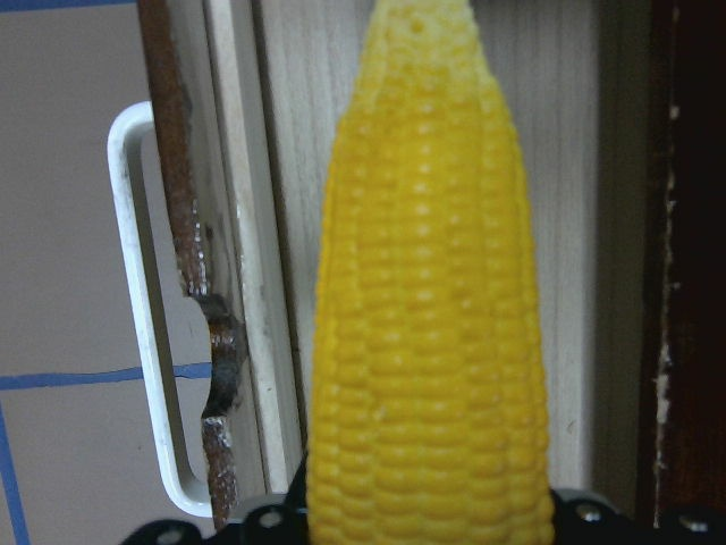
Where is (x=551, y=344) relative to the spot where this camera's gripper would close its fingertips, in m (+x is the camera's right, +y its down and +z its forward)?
(0.056, -0.031, 0.034)

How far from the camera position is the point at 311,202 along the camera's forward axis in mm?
180

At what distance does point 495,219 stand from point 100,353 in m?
0.333

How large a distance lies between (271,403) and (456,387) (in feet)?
0.295

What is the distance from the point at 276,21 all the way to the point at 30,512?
0.397 meters

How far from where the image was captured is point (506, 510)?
0.347ft

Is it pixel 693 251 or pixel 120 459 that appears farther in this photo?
pixel 120 459

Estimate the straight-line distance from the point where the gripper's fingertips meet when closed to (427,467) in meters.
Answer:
0.060

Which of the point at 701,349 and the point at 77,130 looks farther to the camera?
the point at 77,130

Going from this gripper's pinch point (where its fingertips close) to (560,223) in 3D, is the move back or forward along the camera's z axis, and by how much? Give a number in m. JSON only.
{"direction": "forward", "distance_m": 0.023}

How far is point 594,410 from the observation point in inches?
7.40

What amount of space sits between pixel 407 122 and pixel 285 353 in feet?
0.324

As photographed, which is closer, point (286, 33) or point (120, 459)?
point (286, 33)

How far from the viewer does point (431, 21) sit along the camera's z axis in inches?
4.58

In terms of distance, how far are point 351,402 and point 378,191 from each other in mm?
45

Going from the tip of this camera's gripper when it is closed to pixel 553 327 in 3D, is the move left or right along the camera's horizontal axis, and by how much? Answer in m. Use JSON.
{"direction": "right", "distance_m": 0.056}

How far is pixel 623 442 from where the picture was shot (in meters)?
0.173

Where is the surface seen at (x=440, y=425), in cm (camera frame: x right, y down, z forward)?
(1.4, 3.1, 10.4)

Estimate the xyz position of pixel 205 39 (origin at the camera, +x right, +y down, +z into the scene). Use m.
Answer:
(-0.047, -0.067, 0.152)

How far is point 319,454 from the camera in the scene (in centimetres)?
11.2

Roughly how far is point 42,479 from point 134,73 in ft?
0.960

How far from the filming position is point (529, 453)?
0.110 meters

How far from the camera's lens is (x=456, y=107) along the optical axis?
0.376 feet

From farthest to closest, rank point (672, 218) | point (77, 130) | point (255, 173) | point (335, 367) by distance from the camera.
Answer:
point (77, 130), point (255, 173), point (672, 218), point (335, 367)

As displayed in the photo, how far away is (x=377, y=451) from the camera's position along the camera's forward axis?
0.348 ft

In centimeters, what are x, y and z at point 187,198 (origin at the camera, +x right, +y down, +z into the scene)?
(-5.3, -2.1, 15.3)

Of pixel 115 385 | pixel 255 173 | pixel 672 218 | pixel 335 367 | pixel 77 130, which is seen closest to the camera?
pixel 335 367
